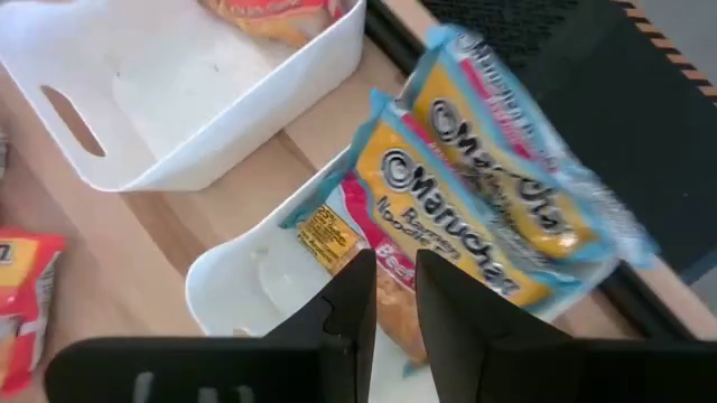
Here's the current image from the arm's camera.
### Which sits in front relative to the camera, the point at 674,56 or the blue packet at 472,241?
the blue packet at 472,241

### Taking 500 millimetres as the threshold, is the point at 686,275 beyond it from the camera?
yes

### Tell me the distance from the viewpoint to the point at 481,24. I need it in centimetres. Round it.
55 centimetres

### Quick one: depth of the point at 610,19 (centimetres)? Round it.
54 centimetres

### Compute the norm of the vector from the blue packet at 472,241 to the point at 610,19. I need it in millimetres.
561 millimetres

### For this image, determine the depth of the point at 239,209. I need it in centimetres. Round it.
27 centimetres

